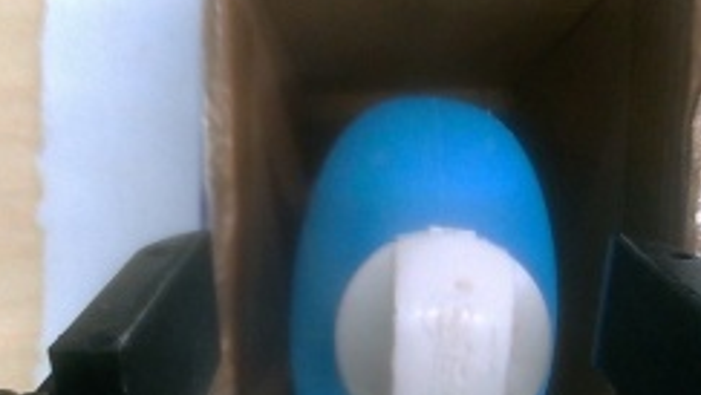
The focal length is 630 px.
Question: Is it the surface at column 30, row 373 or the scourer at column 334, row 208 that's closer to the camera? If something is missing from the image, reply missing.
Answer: missing

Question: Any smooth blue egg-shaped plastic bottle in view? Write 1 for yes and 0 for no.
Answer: 1

